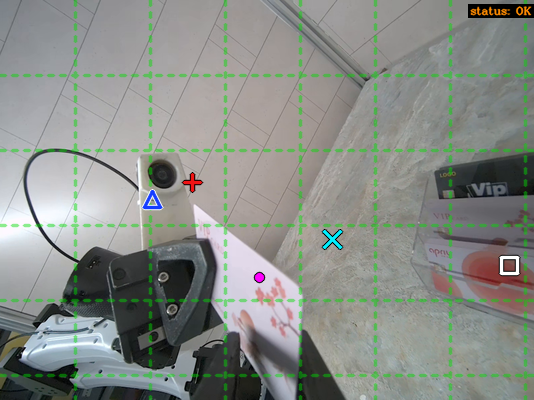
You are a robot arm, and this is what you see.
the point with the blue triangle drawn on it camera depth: 8.2 inches
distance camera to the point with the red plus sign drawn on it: 26.4 inches
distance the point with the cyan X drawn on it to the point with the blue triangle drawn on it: 14.5 inches
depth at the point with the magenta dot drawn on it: 3.3 inches
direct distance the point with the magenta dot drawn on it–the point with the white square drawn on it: 9.0 inches
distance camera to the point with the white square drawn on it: 7.3 inches
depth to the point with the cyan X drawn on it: 18.6 inches
